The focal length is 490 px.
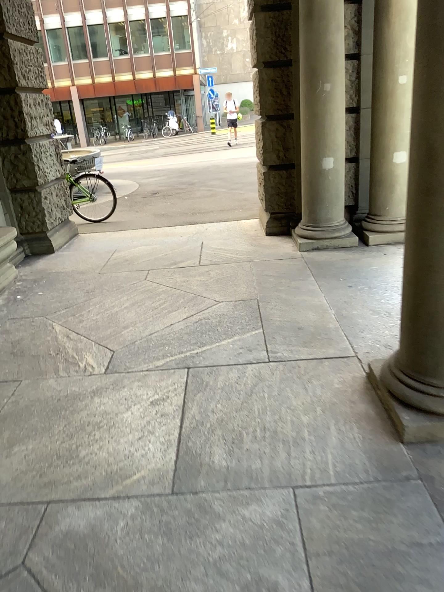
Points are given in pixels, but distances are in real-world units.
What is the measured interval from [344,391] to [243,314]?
117 centimetres

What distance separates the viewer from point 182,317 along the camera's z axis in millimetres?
3605

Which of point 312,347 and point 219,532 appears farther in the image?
point 312,347

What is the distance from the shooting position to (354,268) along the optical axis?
426 cm

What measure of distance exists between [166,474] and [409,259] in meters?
1.38

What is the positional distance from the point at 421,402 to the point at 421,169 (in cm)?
99

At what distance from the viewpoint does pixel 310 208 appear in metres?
5.00

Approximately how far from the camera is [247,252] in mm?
4914

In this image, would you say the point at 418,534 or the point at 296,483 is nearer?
the point at 418,534

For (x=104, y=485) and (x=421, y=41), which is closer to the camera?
(x=421, y=41)

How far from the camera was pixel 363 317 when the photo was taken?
3.33 metres

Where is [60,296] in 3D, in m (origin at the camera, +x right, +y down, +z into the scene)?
(-1.39, 0.06, 4.25)

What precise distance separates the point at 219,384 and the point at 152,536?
1.04 m

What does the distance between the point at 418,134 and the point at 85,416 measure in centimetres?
202

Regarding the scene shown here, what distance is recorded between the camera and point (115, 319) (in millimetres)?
3672

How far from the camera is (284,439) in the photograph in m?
2.23

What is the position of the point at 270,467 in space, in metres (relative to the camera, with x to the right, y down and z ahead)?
(0.21, 0.75, 2.07)

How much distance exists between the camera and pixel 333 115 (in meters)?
4.63

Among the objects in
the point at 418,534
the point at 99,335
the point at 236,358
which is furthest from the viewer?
the point at 99,335

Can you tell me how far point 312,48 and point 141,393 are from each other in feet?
11.5

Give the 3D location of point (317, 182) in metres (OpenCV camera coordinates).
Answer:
(0.95, -1.05, 4.86)

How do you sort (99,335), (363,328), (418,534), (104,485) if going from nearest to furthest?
(418,534), (104,485), (363,328), (99,335)

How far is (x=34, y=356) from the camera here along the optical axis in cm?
321
